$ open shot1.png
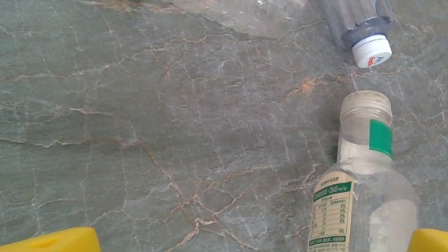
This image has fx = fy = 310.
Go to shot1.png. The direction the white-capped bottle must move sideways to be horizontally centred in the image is left.
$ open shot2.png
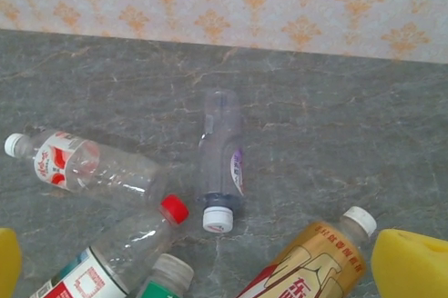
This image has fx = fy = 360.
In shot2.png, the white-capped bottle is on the left.
